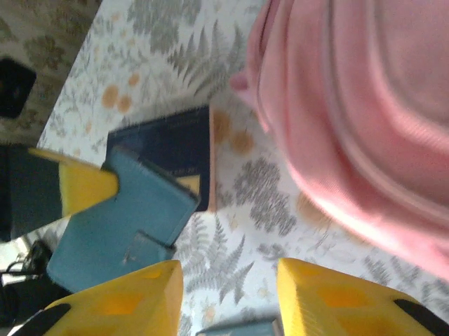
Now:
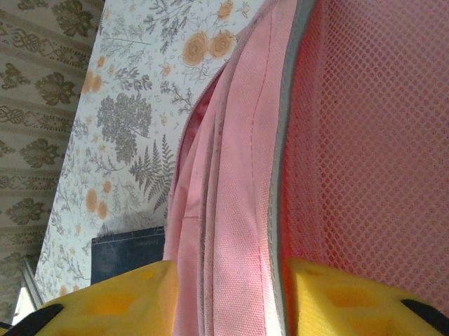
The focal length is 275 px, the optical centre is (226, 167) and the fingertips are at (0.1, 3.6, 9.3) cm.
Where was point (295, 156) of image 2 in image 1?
out of view
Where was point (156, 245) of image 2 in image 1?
[197, 124]
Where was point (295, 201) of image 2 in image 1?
out of view
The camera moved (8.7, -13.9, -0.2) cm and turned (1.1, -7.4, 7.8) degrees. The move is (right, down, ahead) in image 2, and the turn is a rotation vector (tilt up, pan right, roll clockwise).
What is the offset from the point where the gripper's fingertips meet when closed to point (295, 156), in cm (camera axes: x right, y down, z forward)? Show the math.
Match in image 1: out of view, so can't triangulate
Depth by eye ≈ 10.3 cm
Right of the camera = (x - centre x) × depth / focal length = (295 - 226) × 10.3 / 275 = 2.6 cm
Down from the camera = (y - centre y) × depth / focal length = (156 - 167) × 10.3 / 275 = -0.4 cm
From the fingertips = (right, down, depth) - fingertips = (2.6, -0.4, 10.3) - (0.1, 3.6, 9.3) = (2.5, -4.0, 1.0) cm
Would closing now pinch that exact spot? no
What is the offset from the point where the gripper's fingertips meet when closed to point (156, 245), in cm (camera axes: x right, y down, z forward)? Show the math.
Match in image 1: (197, 124)
Lens distortion: small
Corrected for the turn = (197, 124) rotated by (-1.1, 7.4, -7.8) degrees = (227, 132)
Disparity in y = 132 - 245 = -113 px
Pixels from centre = 132 - 167 = -35 px
Depth = (focal length × move down - pixels from centre × move ahead) / disparity = (275 × (-13.9) - (-35) × (-0.2)) / (-113) = (-3822.5 - 7) / (-113) = -3829.5 / (-113) = 33.9 cm
Right of the camera = (x - centre x) × depth / focal length = (156 - 226) × 33.9 / 275 = -8.6 cm
Down from the camera = (y - centre y) × depth / focal length = (245 - 167) × 33.9 / 275 = 9.6 cm
From the fingertips = (right, down, depth) - fingertips = (-8.6, 9.6, 33.9) - (0.1, 3.6, 9.3) = (-8.7, 6.0, 24.6) cm
Would closing now pinch that exact spot? no
